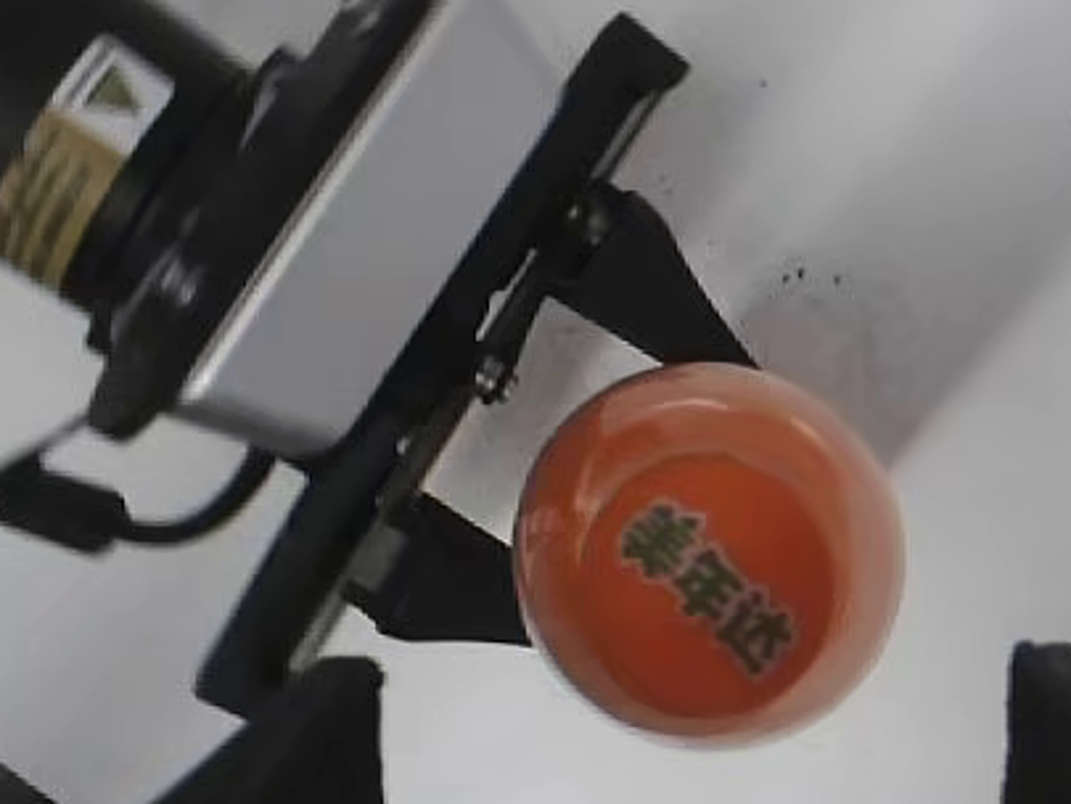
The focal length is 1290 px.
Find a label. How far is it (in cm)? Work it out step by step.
Pixel: (109, 101)
Edges: (12, 264), (135, 56)
Size in pixels = √((135 − 12)² + (264 − 56)²) = 242 px
Real size ≈ 4.5 cm
Depth = focal length × real size / size in pixels = 1290 × 4.5 / 242 = 24.0 cm
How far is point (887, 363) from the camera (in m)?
0.388
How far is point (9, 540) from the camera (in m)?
0.401
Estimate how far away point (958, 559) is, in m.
0.390
